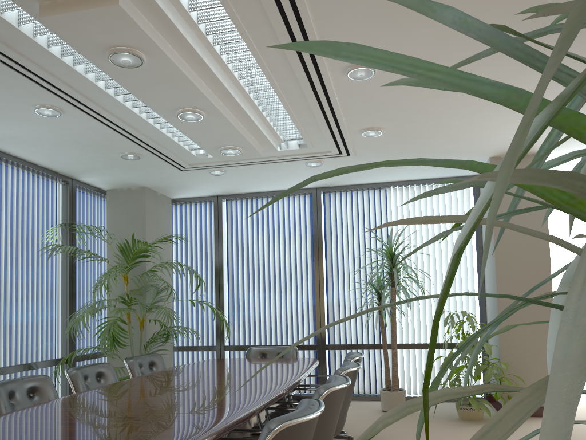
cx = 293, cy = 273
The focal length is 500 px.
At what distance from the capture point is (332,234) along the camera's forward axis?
7.37 meters

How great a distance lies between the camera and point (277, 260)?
24.6 feet

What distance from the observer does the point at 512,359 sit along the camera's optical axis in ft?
19.1

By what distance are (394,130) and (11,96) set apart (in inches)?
133

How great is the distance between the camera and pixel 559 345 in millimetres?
200

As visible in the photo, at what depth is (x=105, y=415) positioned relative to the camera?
9.17 ft

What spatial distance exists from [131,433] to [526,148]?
2.40 m

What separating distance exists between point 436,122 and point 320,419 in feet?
10.6

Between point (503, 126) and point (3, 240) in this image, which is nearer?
point (503, 126)

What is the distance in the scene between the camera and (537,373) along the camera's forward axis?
577 centimetres

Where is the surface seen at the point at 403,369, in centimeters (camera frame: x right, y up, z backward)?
(153, -133, -701)

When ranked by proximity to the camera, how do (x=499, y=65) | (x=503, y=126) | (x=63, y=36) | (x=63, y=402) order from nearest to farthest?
(x=63, y=36) → (x=63, y=402) → (x=499, y=65) → (x=503, y=126)

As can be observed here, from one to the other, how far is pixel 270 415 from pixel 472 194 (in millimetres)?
4469

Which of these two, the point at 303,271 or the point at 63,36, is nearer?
the point at 63,36

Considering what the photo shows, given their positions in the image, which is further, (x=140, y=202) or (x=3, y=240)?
(x=140, y=202)

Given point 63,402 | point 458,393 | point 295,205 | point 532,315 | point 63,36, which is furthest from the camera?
point 295,205

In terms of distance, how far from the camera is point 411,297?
705 cm

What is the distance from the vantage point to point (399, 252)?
6.14m

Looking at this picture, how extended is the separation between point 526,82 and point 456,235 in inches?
124

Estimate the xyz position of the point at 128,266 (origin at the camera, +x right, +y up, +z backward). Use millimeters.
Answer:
(-1886, 81, -5786)

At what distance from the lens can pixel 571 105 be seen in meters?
0.44

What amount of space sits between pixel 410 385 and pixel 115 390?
4453mm

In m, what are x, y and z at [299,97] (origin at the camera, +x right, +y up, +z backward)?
(0.05, 1.45, -4.16)
